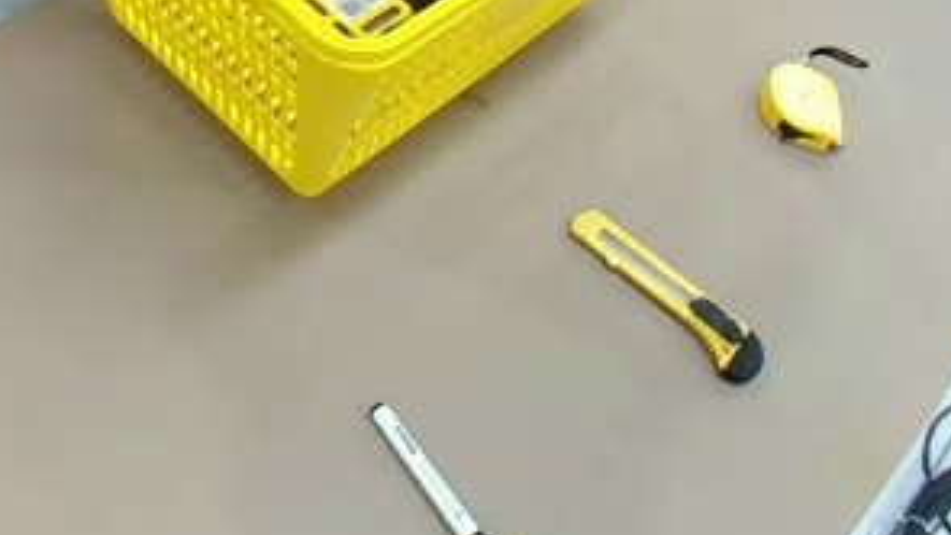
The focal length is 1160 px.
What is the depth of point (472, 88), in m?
0.741
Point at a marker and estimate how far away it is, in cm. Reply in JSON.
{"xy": [452, 510], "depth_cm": 61.4}
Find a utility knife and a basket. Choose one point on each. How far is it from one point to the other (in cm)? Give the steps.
Utility knife: at (672, 291), depth ≈ 69.5 cm
Basket: at (256, 75), depth ≈ 59.3 cm
Gap across the image ≈ 26.9 cm
Depth gap = 69.5 - 59.3 = 10.2 cm
Distance = √(gap across the image² + depth gap²) = √(26.9² + 10.2²) = 28.8 cm
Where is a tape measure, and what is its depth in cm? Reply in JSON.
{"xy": [797, 101], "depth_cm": 76.2}
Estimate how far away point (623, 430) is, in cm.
66.1
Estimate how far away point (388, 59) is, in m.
0.513
